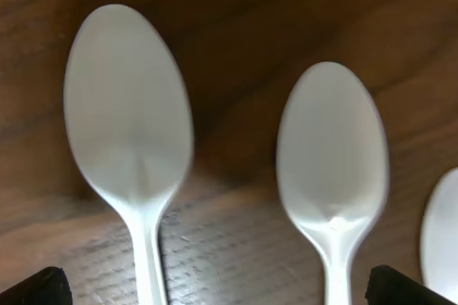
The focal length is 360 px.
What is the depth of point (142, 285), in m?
0.130
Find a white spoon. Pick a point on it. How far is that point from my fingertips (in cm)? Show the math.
Where the fingertips would meet: pixel (210, 296), depth ≈ 9.5 cm
White spoon: pixel (332, 142), depth ≈ 12.1 cm
Forward = object depth - fingertip depth = 12.1 - 9.5 = 2.6 cm
Right of the fingertips ≈ 4.2 cm
Down from the fingertips ≈ -4.3 cm
Distance = √(forward² + right² + down²) = √(2.6² + 4.2² + (-4.3)²) = 6.5 cm
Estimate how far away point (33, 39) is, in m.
0.112
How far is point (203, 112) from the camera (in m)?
0.118
